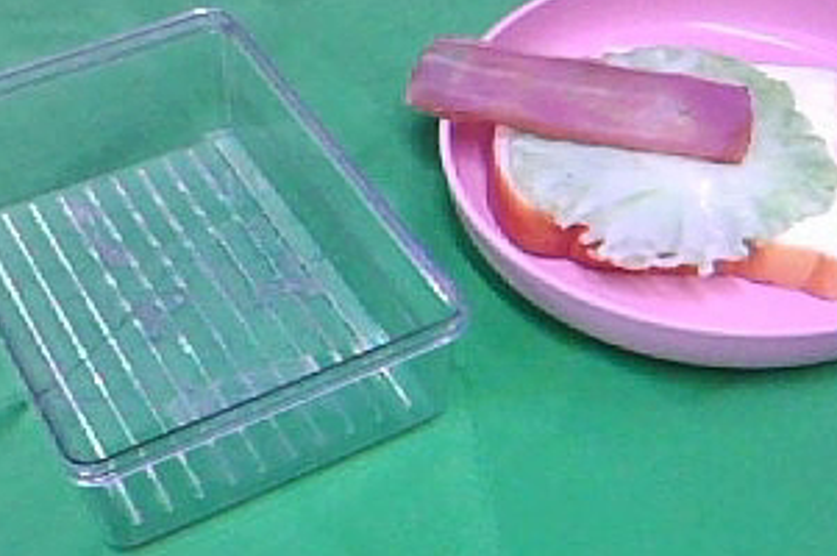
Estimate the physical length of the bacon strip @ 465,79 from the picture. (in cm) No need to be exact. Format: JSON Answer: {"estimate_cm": 13}
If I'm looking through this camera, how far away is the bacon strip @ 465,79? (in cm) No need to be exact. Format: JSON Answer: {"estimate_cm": 51}
